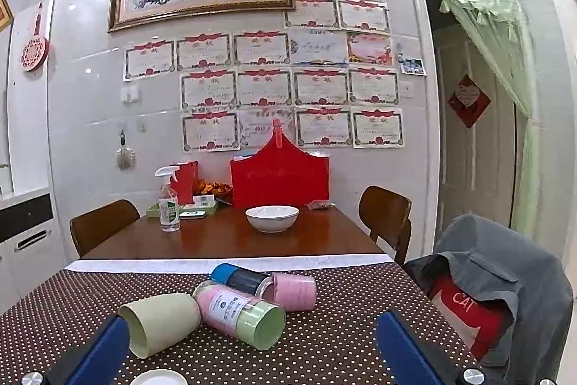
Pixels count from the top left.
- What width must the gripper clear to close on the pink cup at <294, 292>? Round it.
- 3 inches
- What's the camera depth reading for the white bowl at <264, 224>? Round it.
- 36 inches
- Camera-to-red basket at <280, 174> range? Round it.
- 50 inches
